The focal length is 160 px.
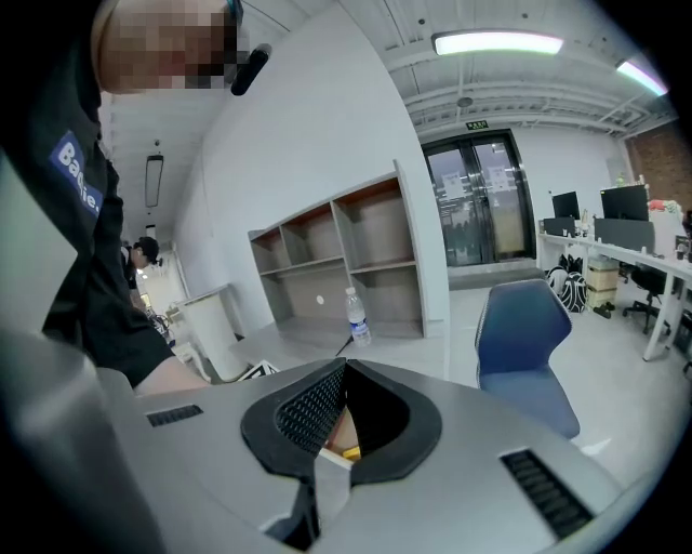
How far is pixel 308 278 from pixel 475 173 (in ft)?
11.280

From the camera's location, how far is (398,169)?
434 mm

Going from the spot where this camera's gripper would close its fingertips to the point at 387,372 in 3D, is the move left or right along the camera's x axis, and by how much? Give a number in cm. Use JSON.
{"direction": "right", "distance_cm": 3.0}

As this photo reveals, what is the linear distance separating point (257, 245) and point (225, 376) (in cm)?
118.8

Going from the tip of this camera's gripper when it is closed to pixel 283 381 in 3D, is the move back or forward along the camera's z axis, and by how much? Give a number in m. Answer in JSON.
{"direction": "back", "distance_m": 0.037}

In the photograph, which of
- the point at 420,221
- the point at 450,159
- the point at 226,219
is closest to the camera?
the point at 420,221

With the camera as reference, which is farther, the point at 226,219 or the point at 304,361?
the point at 226,219

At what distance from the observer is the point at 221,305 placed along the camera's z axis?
3.715 ft

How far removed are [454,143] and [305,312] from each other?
3720 mm

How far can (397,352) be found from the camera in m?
0.510

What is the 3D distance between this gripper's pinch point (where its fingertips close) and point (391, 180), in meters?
0.530

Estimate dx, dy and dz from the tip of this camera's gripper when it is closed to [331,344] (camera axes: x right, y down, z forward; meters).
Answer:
(-0.054, 0.227, 0.541)

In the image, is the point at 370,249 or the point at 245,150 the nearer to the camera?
the point at 370,249

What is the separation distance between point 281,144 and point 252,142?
34.0 centimetres

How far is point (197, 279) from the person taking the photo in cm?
214.5

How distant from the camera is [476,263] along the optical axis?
268.7 centimetres

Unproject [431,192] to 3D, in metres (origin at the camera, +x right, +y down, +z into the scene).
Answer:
(0.309, -0.306, 0.511)

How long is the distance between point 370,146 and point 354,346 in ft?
2.615

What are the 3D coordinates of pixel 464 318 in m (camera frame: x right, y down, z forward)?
(1.603, 0.565, 1.903)

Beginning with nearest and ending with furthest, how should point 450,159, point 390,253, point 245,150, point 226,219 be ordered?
1. point 390,253
2. point 245,150
3. point 226,219
4. point 450,159

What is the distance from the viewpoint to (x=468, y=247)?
2.690 meters

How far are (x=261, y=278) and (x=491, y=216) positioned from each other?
3646 millimetres

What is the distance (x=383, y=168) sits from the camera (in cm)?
56.2

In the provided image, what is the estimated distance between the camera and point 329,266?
32.19 inches

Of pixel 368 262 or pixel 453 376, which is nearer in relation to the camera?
pixel 368 262

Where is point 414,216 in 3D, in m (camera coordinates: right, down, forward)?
(0.244, -0.214, 0.538)

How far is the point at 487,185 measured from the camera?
2.184 m
